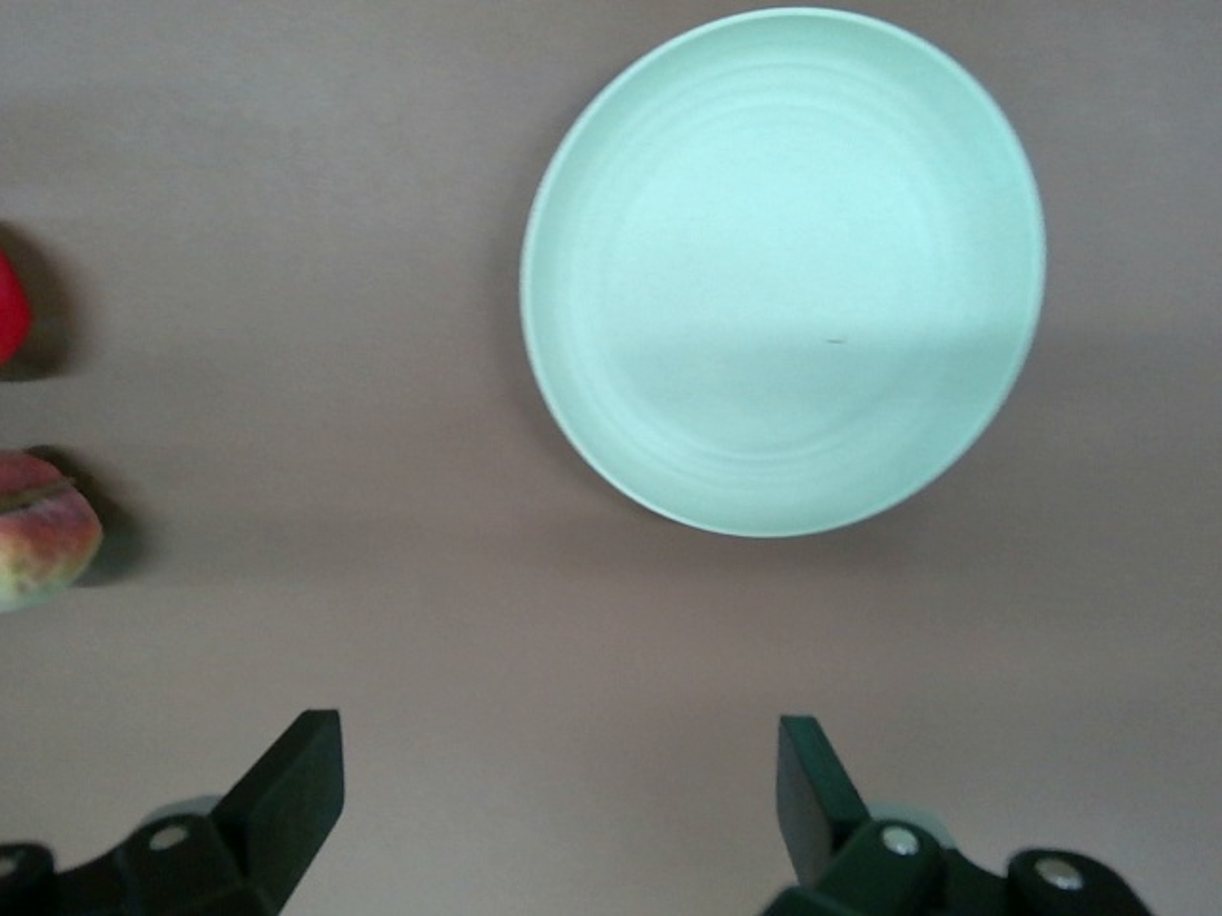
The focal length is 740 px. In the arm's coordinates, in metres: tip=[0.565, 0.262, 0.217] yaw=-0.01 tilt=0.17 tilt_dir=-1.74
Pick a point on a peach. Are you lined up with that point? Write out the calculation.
Peach: at (41, 527)
Spot straight below the gripper: (599, 475)
Error right in the image ≈ -0.263 m
Error up in the image ≈ -0.021 m
Image right, in the arm's axes = (cos(yaw), sin(yaw)) = (cos(-0.01), sin(-0.01)) = (1.000, -0.010)
Image up, in the arm's axes = (-sin(yaw), cos(yaw)) = (0.010, 1.000)
Move = error right · image right + error up · image up = -0.263 · (1.000, -0.010) + (-0.021) · (0.010, 1.000) = (-0.263, -0.018) m
Goal = tip + move = (0.565, 0.262) + (-0.263, -0.018) = (0.302, 0.244) m
Length of the move = √((-0.263)² + (-0.018)²) = 0.264 m
Lined up (within 0.02 m)? 0.264 ≥ 0.02, so no
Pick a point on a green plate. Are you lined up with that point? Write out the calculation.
Green plate: at (783, 268)
Spot straight below the gripper: (599, 475)
Error right in the image ≈ 0.086 m
Error up in the image ≈ 0.094 m
Image right, in the arm's axes = (cos(yaw), sin(yaw)) = (cos(-0.01), sin(-0.01)) = (1.000, -0.010)
Image up, in the arm's axes = (-sin(yaw), cos(yaw)) = (0.010, 1.000)
Move = error right · image right + error up · image up = 0.086 · (1.000, -0.010) + 0.094 · (0.010, 1.000) = (0.087, 0.093) m
Goal = tip + move = (0.565, 0.262) + (0.087, 0.093) = (0.652, 0.355) m
Length of the move = √(0.087² + 0.093²) = 0.127 m
Lined up (within 0.02 m)? 0.127 ≥ 0.02, so no
